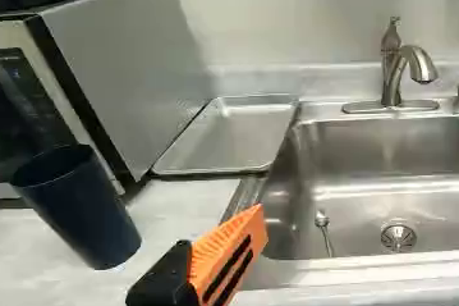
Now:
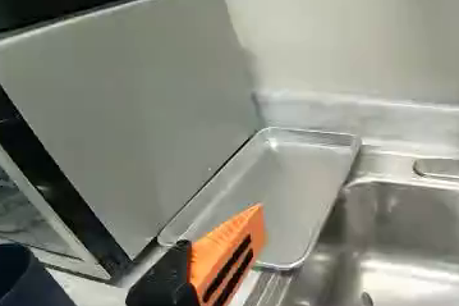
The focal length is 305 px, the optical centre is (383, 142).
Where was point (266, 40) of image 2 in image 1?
[208, 24]
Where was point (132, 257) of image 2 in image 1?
[136, 181]
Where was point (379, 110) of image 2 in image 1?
[309, 73]
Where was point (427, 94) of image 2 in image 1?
[344, 56]
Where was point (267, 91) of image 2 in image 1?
[214, 67]
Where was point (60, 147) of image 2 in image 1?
[88, 87]
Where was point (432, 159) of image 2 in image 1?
[354, 102]
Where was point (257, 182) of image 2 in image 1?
[220, 134]
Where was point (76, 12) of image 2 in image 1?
out of view
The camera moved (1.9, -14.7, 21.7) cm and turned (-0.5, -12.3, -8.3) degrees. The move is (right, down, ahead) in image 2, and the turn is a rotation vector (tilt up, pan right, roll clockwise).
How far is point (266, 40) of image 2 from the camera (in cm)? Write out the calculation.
Same point in image 1: (208, 24)
Lens distortion: small
Without the rotation = (208, 24) rotated by (0.5, 12.3, 8.3) degrees = (303, 14)
Disparity in x = 303 − 266 = 37 px
Pixels from centre = 303 − 383 = -80 px
Depth = (focal length × move right − pixels from centre × move ahead) / disparity = (305 × 1.9 − (-80) × 21.7) / 37 = (579.5 − (-1736)) / 37 = 2315.5 / 37 = 62.6 cm
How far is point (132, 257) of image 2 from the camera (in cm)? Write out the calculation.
Same point in image 1: (136, 181)
Lens distortion: small
Without the rotation = (136, 181) rotated by (0.5, 12.3, 8.3) degrees = (227, 146)
Disparity in y = 146 − 257 = -111 px
Pixels from centre = 146 − 142 = 4 px
Depth = (focal length × move down − pixels from centre × move ahead) / disparity = (305 × (-14.7) − 4 × 21.7) / (-111) = (-4483.5 − 86.8) / (-111) = -4570.3 / (-111) = 41.2 cm
